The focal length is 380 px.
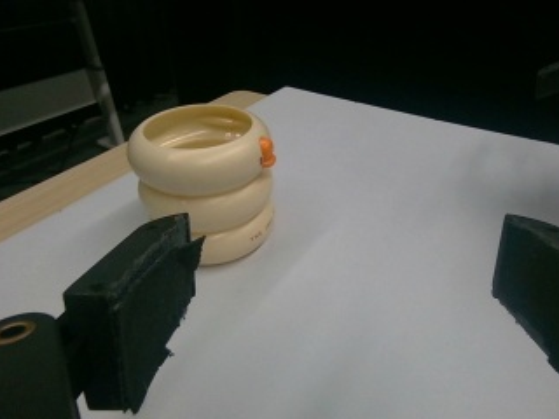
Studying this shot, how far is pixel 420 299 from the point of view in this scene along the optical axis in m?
0.27

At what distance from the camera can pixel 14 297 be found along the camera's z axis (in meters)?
0.29

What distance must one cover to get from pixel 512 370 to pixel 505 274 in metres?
0.19

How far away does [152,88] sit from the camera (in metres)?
1.93

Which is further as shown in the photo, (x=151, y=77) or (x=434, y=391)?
(x=151, y=77)

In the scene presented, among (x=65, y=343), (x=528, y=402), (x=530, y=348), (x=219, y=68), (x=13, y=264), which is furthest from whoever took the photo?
(x=219, y=68)

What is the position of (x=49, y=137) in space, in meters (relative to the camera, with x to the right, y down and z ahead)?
(-1.072, -0.341, 1.864)

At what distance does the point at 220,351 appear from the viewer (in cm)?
24.5

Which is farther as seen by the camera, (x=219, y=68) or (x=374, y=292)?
(x=219, y=68)

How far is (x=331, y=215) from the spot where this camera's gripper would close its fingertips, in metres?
0.24

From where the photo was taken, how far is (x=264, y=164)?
0.898 feet

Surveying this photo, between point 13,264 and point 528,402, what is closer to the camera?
point 528,402

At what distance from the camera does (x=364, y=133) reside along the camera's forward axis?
0.49 m

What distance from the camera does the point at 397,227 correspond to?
1.108ft

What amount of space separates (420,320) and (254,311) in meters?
0.12

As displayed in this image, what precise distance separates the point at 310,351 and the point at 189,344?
0.08 meters

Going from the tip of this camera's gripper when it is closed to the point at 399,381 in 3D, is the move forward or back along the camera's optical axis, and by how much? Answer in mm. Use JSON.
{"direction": "forward", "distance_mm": 112}

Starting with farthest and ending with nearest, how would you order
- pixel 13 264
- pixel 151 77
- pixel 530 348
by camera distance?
pixel 151 77 → pixel 13 264 → pixel 530 348

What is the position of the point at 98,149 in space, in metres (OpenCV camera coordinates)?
(-0.845, -0.284, 1.855)

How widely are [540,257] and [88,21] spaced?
72.28 inches

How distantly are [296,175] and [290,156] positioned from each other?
0.04m

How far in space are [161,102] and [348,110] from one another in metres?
1.68

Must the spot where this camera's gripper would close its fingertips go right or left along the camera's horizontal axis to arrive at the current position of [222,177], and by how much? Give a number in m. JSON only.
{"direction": "left", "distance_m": 0.056}

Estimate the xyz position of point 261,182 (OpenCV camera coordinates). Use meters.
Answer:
(-0.013, -0.020, 0.286)

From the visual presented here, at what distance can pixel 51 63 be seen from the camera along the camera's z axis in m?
1.56

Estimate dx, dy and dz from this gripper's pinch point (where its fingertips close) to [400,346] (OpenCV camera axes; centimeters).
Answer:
(6.1, 8.3, 13.1)

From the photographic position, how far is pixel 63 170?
67.81 inches
